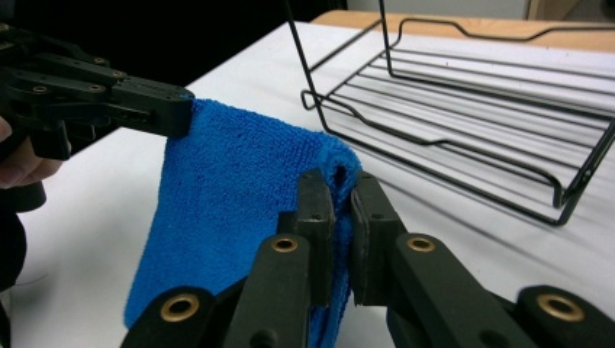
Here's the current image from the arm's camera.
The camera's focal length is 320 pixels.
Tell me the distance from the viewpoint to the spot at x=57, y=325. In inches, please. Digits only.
9.3
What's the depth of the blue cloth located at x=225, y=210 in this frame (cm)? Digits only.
16.1
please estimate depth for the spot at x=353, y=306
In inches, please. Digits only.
7.2
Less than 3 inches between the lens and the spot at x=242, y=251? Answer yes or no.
no
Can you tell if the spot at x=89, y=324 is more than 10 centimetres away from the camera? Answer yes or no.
yes
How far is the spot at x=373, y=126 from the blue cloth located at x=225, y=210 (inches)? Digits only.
7.1
